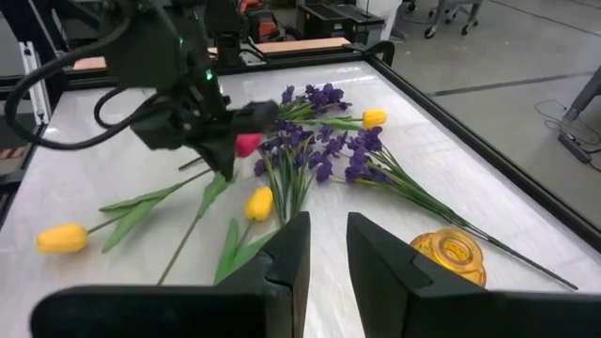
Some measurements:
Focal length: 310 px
Q1. Depth-wise, the spot at pixel (381, 90) or the long stem @ (191, 229): which comes first?
A1. Between the spot at pixel (381, 90) and the long stem @ (191, 229), the one more in the foreground is the long stem @ (191, 229).

Q2. When you look at this picture and think about how far things are from the camera, which would you say is nearer, the spot at pixel (136, 96) or the spot at pixel (307, 176)?
A2. Looking at the spot at pixel (136, 96) and the spot at pixel (307, 176), the camera sits closer to the spot at pixel (307, 176).

Q3. Depth reading at the spot at pixel (236, 213)?
A3. Seen from the camera, the spot at pixel (236, 213) lies at a depth of 16.2 in.

